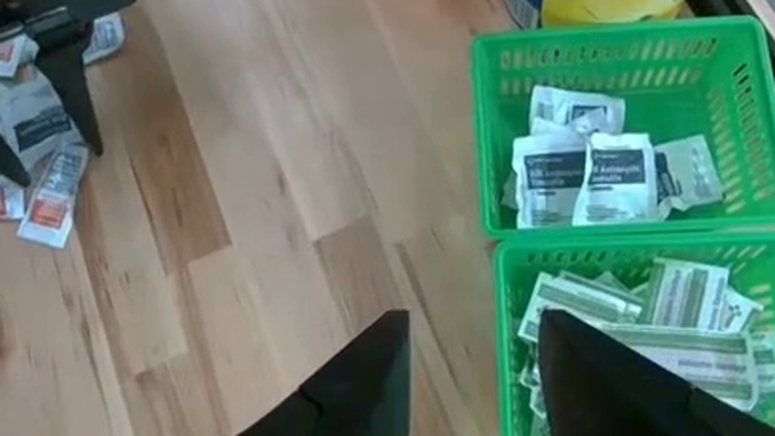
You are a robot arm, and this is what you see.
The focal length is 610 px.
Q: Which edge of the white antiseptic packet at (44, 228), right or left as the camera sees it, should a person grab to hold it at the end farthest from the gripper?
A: left
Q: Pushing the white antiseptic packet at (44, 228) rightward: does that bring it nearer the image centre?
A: yes
